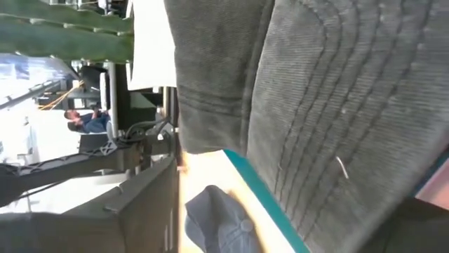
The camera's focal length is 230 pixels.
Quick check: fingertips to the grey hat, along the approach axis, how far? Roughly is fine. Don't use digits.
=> twenty-one centimetres
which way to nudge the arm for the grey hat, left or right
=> left
